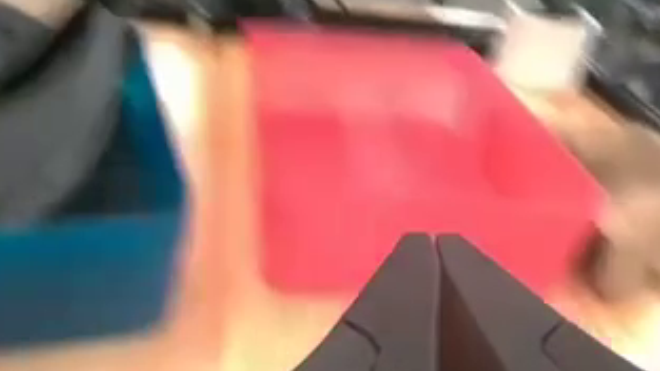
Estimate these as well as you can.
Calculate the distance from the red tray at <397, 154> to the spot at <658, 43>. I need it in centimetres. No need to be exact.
~364 cm
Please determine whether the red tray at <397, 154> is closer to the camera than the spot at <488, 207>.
no
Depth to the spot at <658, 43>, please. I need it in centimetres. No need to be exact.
~362 cm
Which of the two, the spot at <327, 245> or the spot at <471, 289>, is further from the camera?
the spot at <327, 245>
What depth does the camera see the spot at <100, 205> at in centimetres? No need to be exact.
~36 cm
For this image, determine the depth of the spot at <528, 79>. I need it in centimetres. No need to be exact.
~69 cm
